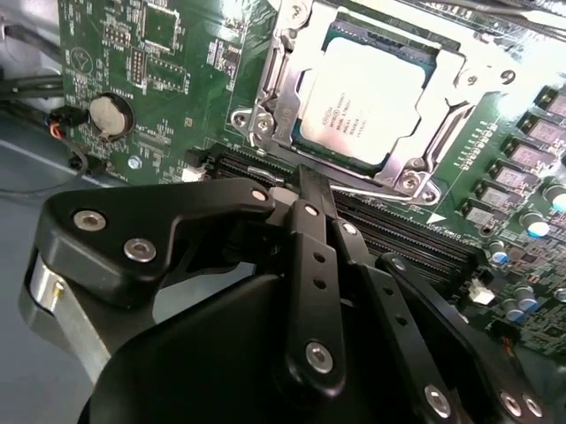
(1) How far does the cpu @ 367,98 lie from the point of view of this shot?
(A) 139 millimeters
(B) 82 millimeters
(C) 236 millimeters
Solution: (A) 139 millimeters
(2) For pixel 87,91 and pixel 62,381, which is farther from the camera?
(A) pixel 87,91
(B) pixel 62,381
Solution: (A) pixel 87,91
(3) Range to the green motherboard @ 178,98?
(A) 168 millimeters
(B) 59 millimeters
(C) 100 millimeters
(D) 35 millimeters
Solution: (A) 168 millimeters
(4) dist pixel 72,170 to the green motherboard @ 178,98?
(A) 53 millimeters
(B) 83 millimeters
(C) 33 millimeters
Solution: (B) 83 millimeters
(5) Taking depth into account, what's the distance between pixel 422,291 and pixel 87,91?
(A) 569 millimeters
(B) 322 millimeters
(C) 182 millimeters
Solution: (C) 182 millimeters
